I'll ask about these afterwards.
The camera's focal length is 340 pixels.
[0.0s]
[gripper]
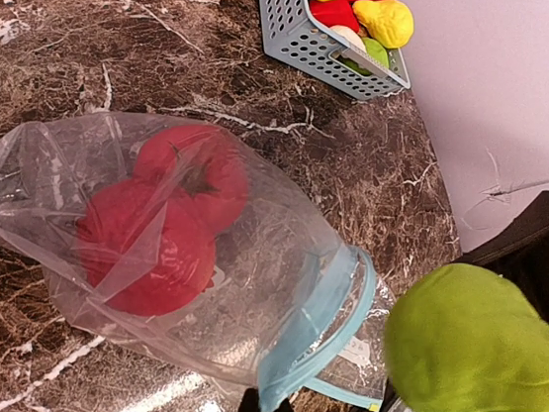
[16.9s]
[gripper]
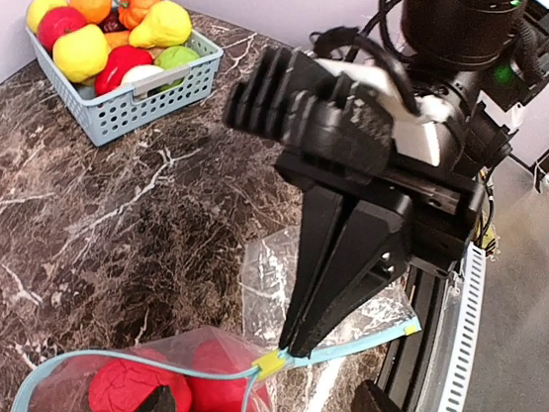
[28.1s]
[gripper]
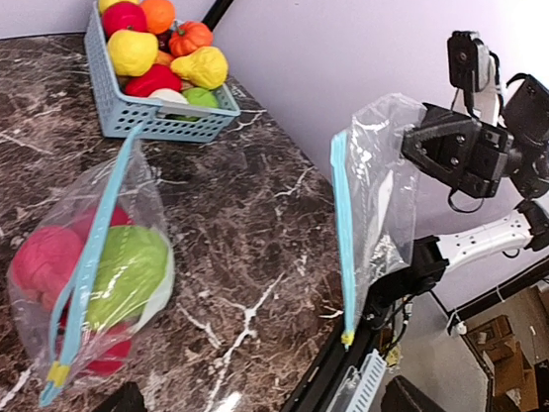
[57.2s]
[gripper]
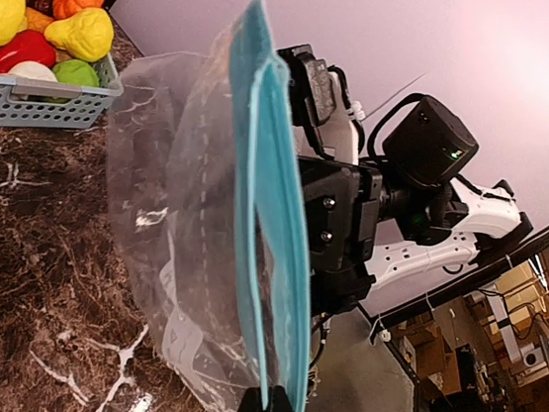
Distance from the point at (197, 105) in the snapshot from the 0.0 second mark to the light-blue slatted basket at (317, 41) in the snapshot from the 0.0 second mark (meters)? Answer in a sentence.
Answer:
A string stretched from the light-blue slatted basket at (317, 41) in the snapshot from the 0.0 second mark to the point at (197, 105) in the snapshot from the 0.0 second mark would measure 0.153m.
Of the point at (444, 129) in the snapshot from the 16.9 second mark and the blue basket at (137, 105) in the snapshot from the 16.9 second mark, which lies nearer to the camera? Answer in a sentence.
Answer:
Depth-wise, of the point at (444, 129) in the snapshot from the 16.9 second mark and the blue basket at (137, 105) in the snapshot from the 16.9 second mark, the nearer is the point at (444, 129) in the snapshot from the 16.9 second mark.
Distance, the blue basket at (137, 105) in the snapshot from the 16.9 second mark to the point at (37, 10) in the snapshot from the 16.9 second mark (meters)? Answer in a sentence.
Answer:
The blue basket at (137, 105) in the snapshot from the 16.9 second mark and the point at (37, 10) in the snapshot from the 16.9 second mark sit about 0.253m from each other.
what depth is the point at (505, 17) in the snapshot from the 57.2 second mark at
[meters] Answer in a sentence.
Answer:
The range from the camera to the point at (505, 17) in the snapshot from the 57.2 second mark is 0.451m.
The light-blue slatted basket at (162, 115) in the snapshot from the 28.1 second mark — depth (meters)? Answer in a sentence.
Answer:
Relative to the camera, the light-blue slatted basket at (162, 115) in the snapshot from the 28.1 second mark sits at a depth of 0.449m.
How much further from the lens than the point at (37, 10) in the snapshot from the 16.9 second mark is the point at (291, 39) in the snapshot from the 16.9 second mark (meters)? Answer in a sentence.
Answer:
The depth gap between the point at (37, 10) in the snapshot from the 16.9 second mark and the farther point at (291, 39) in the snapshot from the 16.9 second mark is 0.336m.
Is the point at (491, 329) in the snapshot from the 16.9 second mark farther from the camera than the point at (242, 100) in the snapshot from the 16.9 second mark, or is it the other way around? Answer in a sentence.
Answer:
Between the point at (491, 329) in the snapshot from the 16.9 second mark and the point at (242, 100) in the snapshot from the 16.9 second mark, the more distant from the lens is the point at (491, 329) in the snapshot from the 16.9 second mark.
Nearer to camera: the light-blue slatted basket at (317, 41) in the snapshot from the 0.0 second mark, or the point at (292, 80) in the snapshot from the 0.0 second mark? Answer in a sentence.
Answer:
The light-blue slatted basket at (317, 41) in the snapshot from the 0.0 second mark and the point at (292, 80) in the snapshot from the 0.0 second mark differ in depth, and the closer of them is the light-blue slatted basket at (317, 41) in the snapshot from the 0.0 second mark.
